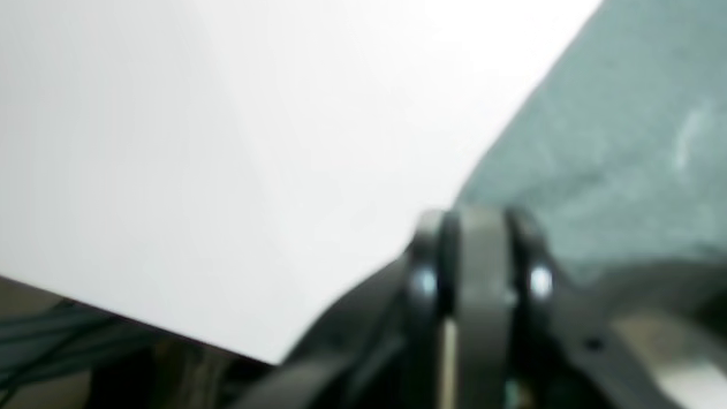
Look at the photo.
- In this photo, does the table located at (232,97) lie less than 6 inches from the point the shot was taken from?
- No.
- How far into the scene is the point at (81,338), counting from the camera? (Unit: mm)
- About 764 millimetres from the camera.
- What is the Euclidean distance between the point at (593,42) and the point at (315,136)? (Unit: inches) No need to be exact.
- Roughly 4 inches in a straight line.
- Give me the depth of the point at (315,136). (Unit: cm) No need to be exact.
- It's about 23 centimetres away.
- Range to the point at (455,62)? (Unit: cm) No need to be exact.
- Its depth is about 22 centimetres.
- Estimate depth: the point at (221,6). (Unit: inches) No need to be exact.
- Somewhere near 10 inches.
